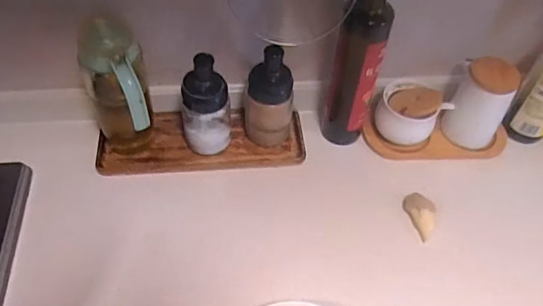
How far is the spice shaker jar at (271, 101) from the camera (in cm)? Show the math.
Edge pixels: (268, 45), (268, 147)
Physical size ≈ 13.7 cm
Size in pixels = 147 - 45 = 102 px
Focal length ≈ 500 px
Depth = focal length · physical size / size in pixels = 500 · 13.7 / 102 = 67.2 cm
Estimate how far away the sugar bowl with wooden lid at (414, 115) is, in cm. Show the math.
Edge pixels: (434, 88), (388, 141)
Physical size ≈ 10.2 cm
Size in pixels = √((434 - 388)² + (141 - 88)²) = 70 px
Depth = focal length · physical size / size in pixels = 500 · 10.2 / 70 = 72.9 cm
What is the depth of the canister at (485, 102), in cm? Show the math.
Edge pixels: (502, 58), (458, 146)
Physical size ≈ 13.8 cm
Size in pixels = √((502 - 458)² + (146 - 58)²) = 98 px
Depth = focal length · physical size / size in pixels = 500 · 13.8 / 98 = 70.4 cm
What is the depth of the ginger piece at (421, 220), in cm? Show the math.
Edge pixels: (405, 196), (429, 237)
Physical size ≈ 6.3 cm
Size in pixels = √((429 - 405)² + (237 - 196)²) = 48 px
Depth = focal length · physical size / size in pixels = 500 · 6.3 / 48 = 65.6 cm
